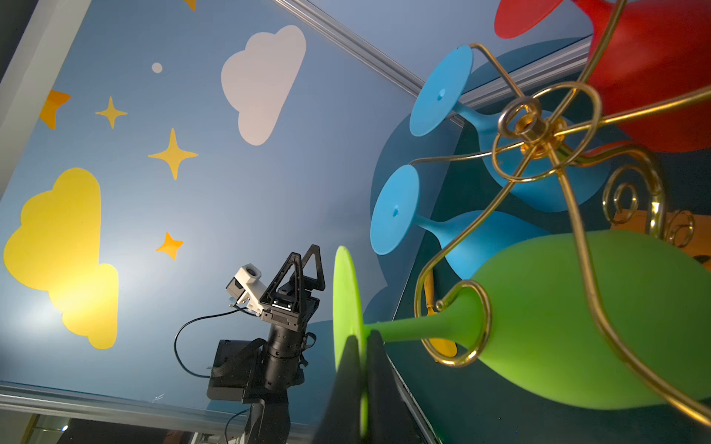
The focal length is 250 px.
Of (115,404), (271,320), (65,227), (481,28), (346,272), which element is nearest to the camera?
(346,272)

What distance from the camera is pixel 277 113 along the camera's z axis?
681 millimetres

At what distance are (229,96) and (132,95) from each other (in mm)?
207

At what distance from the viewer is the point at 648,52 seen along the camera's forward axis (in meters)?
0.163

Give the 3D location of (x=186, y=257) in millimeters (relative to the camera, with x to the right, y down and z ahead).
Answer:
(-446, 120, 651)

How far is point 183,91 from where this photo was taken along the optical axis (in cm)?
61.2

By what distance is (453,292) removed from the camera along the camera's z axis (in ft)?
0.445

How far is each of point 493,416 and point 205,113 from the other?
84.6 centimetres

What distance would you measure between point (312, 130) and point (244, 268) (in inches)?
16.59

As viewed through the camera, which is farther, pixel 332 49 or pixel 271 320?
pixel 332 49

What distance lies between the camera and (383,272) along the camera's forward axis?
0.821 meters

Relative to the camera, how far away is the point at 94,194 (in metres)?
0.581

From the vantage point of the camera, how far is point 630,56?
0.551 feet

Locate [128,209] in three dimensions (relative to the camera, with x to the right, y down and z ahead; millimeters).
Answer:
(-553, 3, 603)

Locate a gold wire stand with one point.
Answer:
[530,127]

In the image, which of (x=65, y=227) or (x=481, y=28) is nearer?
(x=481, y=28)

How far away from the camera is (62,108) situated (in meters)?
0.549

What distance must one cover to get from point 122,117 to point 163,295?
16.39 inches
